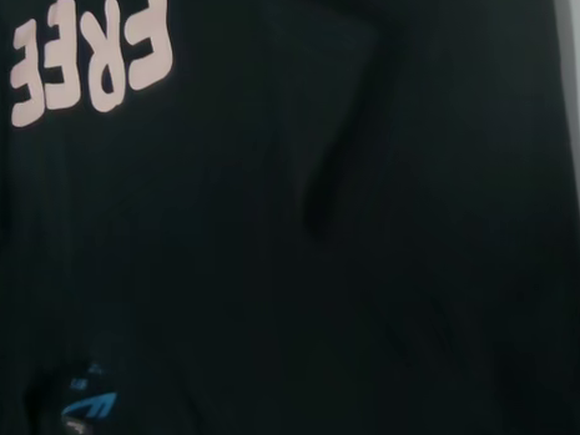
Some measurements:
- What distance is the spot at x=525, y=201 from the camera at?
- About 20.6 cm.
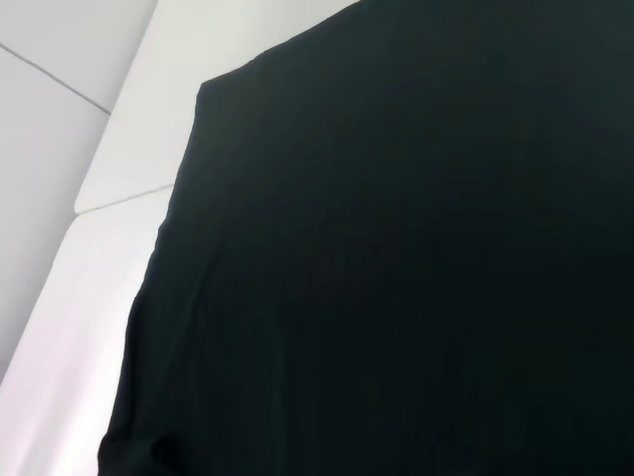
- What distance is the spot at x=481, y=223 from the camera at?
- About 34.8 cm.
